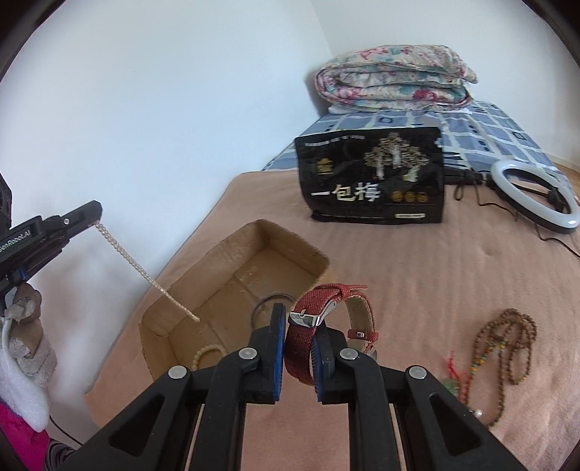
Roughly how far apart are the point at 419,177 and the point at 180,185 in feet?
1.637

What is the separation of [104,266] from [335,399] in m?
0.487

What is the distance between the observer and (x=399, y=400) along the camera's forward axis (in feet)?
0.185

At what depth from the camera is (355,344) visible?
0.141 meters

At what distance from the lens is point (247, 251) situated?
37.0 centimetres

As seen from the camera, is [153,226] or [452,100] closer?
[153,226]

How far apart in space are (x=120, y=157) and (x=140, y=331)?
345 millimetres

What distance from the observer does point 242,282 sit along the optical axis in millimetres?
345

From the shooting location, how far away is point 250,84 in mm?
630

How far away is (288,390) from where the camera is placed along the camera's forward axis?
0.210 meters

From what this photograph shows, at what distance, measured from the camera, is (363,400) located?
0.050 metres

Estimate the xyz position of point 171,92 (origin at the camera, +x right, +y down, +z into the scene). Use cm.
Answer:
(-28.7, -35.3, 41.8)

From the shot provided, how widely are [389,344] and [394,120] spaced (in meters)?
0.823

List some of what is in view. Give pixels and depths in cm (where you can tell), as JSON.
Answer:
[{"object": "red watch", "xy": [321, 315], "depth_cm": 9.7}, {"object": "blanket", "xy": [457, 275], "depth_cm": 23.9}, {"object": "pearl necklace", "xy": [143, 271]}, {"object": "cardboard box", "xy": [224, 252], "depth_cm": 34.9}]

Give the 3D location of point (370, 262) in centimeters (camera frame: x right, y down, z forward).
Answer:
(11.3, 3.7, 30.6)

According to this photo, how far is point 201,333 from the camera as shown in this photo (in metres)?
0.296

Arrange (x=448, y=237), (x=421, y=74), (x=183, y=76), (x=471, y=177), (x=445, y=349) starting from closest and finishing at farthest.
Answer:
(x=445, y=349), (x=448, y=237), (x=471, y=177), (x=183, y=76), (x=421, y=74)

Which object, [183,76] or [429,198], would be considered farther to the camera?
[183,76]
